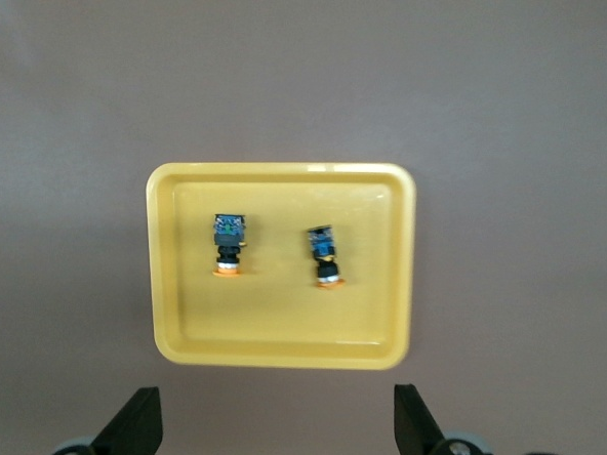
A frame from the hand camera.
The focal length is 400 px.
Report the distance the yellow tray located at 281,349 lies ahead of the fingertips along the gripper's heading. (Unit: millimetres) 357 mm.
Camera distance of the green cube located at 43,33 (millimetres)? No green cube visible.
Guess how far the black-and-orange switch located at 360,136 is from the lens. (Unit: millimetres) Not in frame.
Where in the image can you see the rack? Not in the image.
